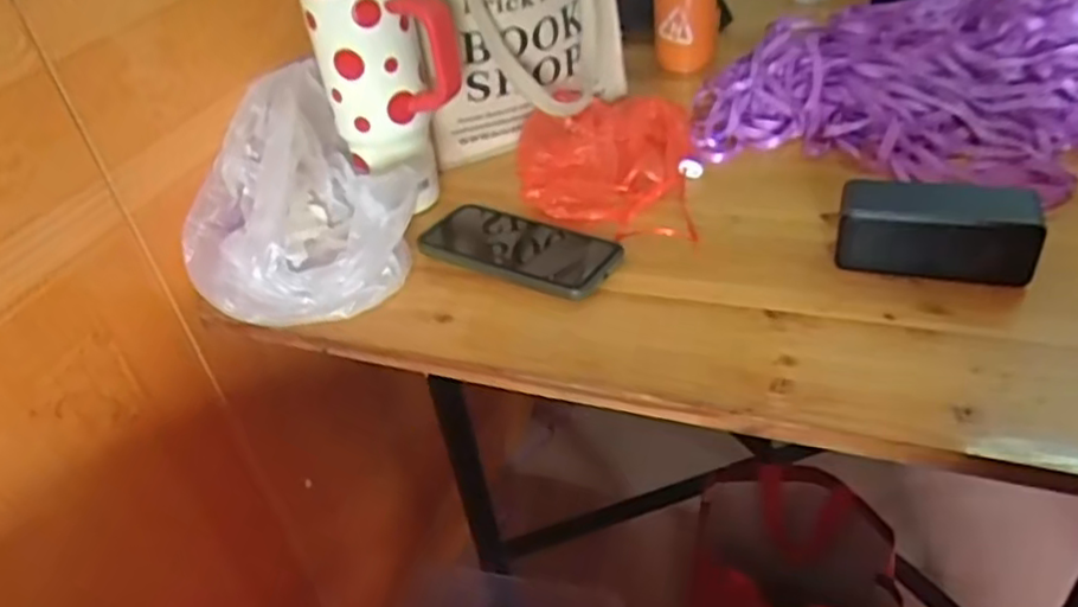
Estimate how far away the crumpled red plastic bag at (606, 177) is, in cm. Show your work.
Edges: (516, 153), (691, 151)
Real size ≈ 15.9 cm
Size in the image = √((691 - 516)² + (153 - 151)²) = 175 px
Focal length ≈ 790 px
Distance = focal length · real size / size in the image = 790 · 15.9 / 175 = 71.8 cm
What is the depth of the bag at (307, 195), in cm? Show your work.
Edges: (305, 58), (303, 325)
Real size ≈ 21.5 cm
Size in the image = √((305 - 303)² + (325 - 58)²) = 267 px
Distance = focal length · real size / size in the image = 790 · 21.5 / 267 = 63.6 cm
